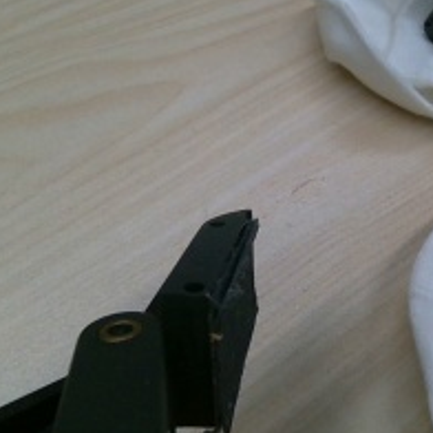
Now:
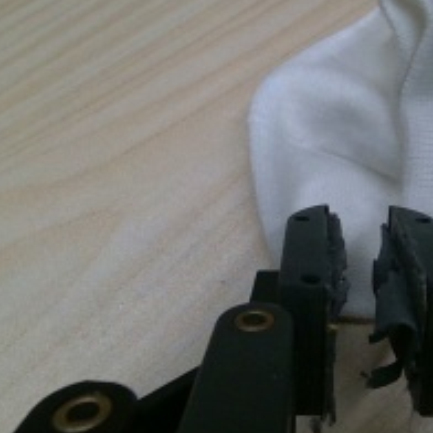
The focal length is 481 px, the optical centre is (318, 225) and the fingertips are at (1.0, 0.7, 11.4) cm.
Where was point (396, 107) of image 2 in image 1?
[394, 20]
